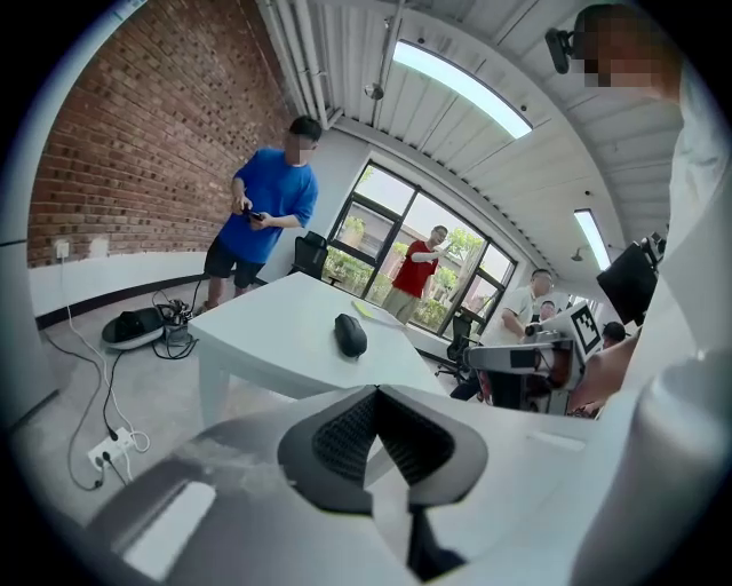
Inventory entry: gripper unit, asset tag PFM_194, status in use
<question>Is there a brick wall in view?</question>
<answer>Yes, there's a brick wall on the left side.</answer>
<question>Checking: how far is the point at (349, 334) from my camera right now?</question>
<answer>0.39 m</answer>
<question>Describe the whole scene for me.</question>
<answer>A fisheye view from a gripper shows a white table with a dark mouse-shaped object on it, in a room with a brick wall, big windows and strip lights. Several people are standing around, including one in a blue shirt and one in red, and someone at the right is by another device with a black-and-white marker. Cables and a power strip lie on the floor at the left.</answer>
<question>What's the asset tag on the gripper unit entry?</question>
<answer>PFM_194</answer>
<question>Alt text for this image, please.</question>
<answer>Gripper's fisheye view of a white table and people in a workspace</answer>
